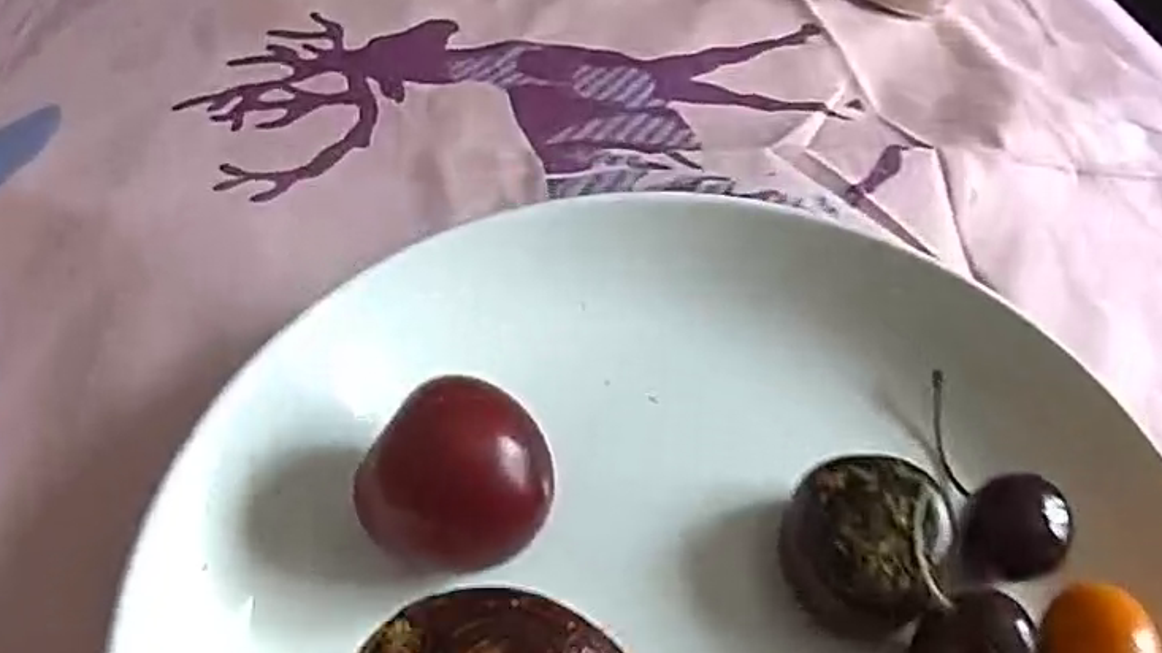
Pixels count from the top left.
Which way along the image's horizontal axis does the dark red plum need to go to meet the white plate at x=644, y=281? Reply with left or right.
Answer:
right
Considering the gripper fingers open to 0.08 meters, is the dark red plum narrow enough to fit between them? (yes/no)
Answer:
yes
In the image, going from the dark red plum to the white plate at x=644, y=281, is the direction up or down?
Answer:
up
